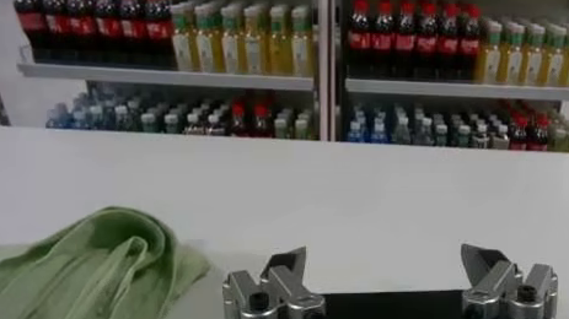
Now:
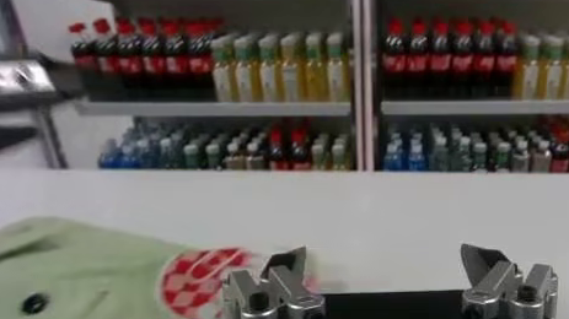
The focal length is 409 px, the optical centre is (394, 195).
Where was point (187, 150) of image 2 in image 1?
[144, 118]
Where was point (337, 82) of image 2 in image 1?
[301, 57]
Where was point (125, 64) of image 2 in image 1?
[76, 24]
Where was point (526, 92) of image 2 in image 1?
[487, 76]
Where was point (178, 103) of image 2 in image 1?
[135, 69]
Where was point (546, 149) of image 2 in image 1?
[505, 133]
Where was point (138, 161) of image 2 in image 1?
[91, 127]
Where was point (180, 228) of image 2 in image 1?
[126, 186]
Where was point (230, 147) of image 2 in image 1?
[190, 118]
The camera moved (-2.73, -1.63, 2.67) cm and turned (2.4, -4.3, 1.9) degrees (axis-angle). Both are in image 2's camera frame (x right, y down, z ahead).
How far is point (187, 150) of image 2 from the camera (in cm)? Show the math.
In image 1: (144, 118)
Lens distortion: small
Without the rotation = (144, 118) rotated by (-2.4, 4.3, -1.9) degrees = (184, 146)
Shift in y = 146 - 150 = -4 px, too small to triangulate
Estimated depth ~ 137.3 cm
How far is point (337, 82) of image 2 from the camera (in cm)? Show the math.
In image 1: (301, 57)
Lens distortion: small
Without the rotation = (301, 57) rotated by (-2.4, 4.3, -1.9) degrees = (330, 80)
Shift in x = 330 - 337 = -7 px, too small to triangulate
Estimated depth ~ 129.6 cm
